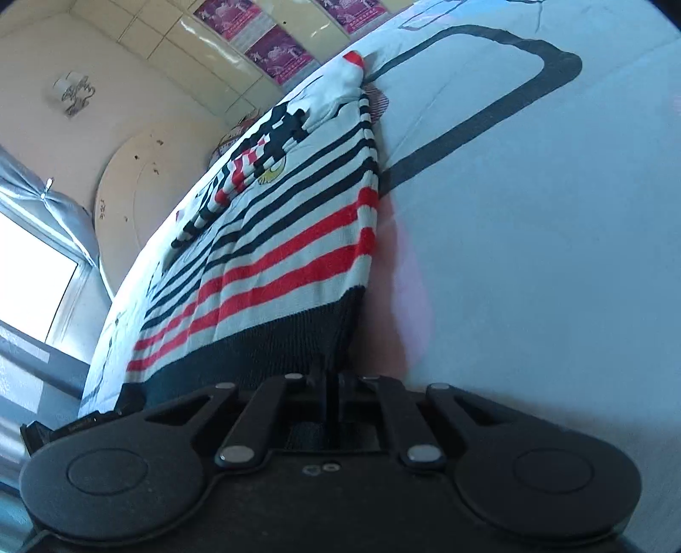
Q: Could you check which is nearer to the camera, point 225,206 or point 195,158?
A: Point 225,206.
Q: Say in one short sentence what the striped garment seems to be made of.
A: It seems to be made of knitted fabric.
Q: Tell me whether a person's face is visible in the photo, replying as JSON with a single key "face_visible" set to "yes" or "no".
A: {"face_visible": "no"}
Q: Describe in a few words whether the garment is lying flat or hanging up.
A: Lying flat
Q: Which is closer to where the photo was taken from, point 140,249 or the sweater at pixel 290,238?
A: The sweater at pixel 290,238.
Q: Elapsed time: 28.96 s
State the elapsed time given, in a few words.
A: 28.96 s
